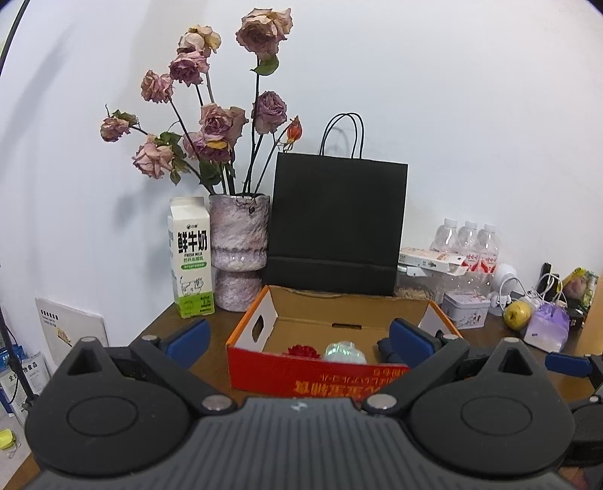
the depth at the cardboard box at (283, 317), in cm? 55 cm
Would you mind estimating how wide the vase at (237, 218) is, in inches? 4 in
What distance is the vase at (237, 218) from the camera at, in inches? 20 in
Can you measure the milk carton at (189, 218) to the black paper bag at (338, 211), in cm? 28 cm
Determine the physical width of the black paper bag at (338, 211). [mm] 249 mm
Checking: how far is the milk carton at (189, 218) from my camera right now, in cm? 49 cm
